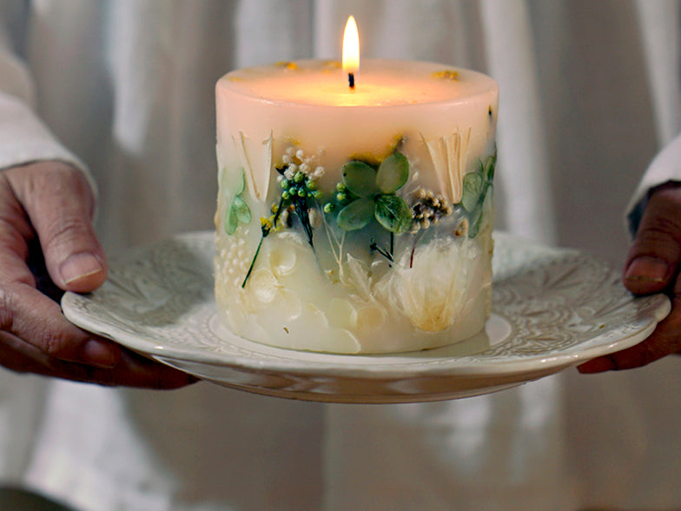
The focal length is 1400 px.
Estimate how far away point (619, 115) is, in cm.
65.6
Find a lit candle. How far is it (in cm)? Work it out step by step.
Position in the image: (353, 205)
Opposite edges: (346, 352), (356, 42)
Size in pixels = sqrt((356 - 346)^2 + (352 - 42)^2) = 310 px
Real size ≈ 10.3 cm
Distance = focal length * real size / size in pixels = 1400 * 10.3 / 310 = 46.5 cm
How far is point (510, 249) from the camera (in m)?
0.55
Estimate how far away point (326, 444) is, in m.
0.64
